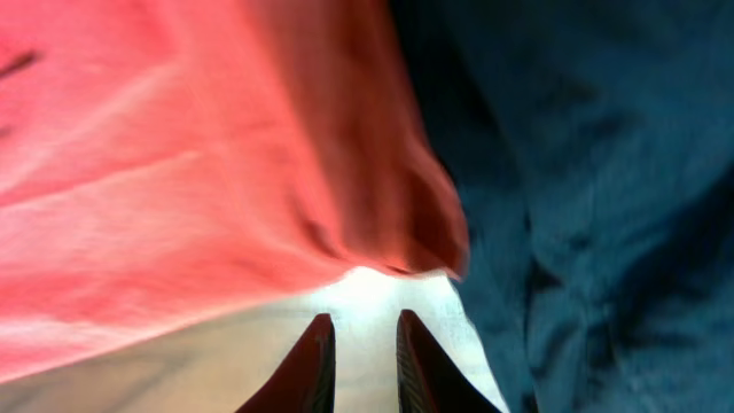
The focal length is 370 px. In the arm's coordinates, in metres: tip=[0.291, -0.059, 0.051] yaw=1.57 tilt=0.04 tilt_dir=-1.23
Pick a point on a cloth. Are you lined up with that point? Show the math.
Cloth: pixel (575, 90)
Where the gripper would land: (369, 234)
Error right in the image ≈ 0.057 m
Error up in the image ≈ 0.057 m
Image right, in the arm's axes = (cos(yaw), sin(yaw)) = (cos(1.57), sin(1.57)) = (0.001, 1.000)
Image up, in the arm's axes = (-sin(yaw), cos(yaw)) = (-1.000, 0.001)
Move = error right × image right + error up × image up = 0.057 × (0.001, 1.000) + 0.057 × (-1.000, 0.001) = (-0.057, 0.057) m
New position = tip + move = (0.291, -0.059) + (-0.057, 0.057) = (0.234, -0.002) m
Length of the move = √((-0.057)² + 0.057²) = 0.081 m
Lined up (within 0.02 m)? 0.081 ≥ 0.02, so no
